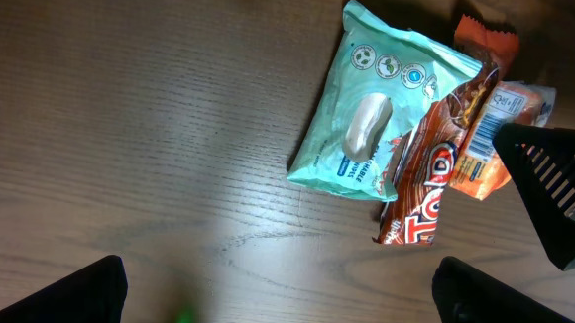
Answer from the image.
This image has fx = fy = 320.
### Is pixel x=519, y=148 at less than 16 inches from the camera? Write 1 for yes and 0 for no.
1

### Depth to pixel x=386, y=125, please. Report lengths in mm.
191 millimetres

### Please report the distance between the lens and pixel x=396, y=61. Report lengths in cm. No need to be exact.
18 centimetres

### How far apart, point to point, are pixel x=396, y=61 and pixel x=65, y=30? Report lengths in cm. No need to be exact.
20 centimetres

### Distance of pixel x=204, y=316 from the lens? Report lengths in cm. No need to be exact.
33 centimetres

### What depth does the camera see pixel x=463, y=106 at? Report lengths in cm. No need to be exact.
21 centimetres

